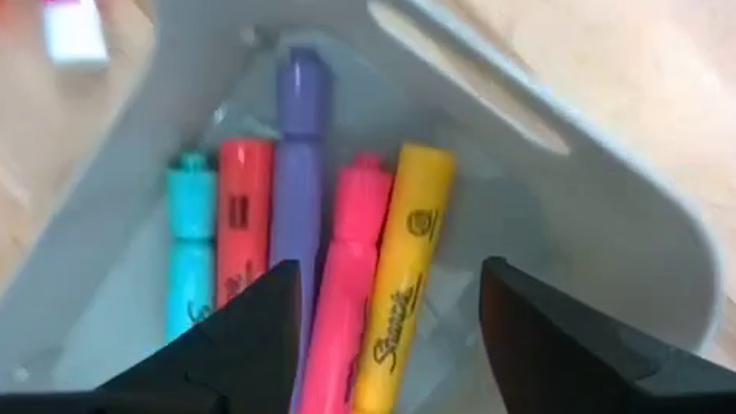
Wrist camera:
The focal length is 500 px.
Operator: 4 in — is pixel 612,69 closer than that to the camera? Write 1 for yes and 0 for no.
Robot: 0
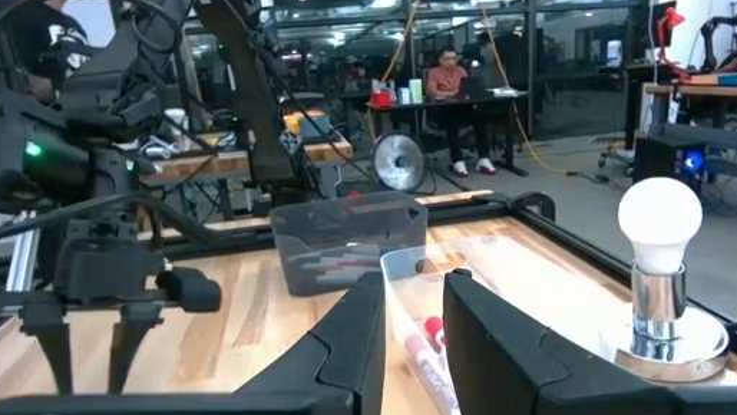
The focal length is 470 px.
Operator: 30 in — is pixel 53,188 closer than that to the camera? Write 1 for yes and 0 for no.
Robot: 1
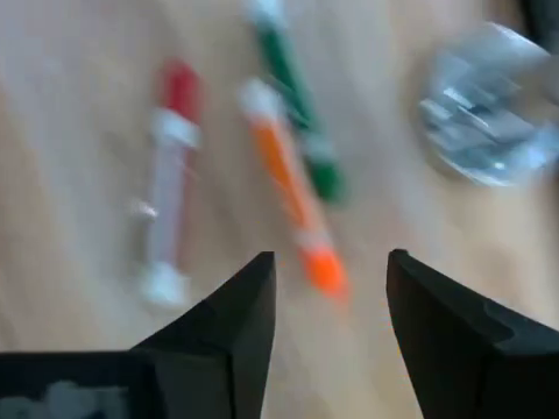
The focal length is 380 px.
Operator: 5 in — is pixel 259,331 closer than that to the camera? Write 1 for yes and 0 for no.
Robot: 1
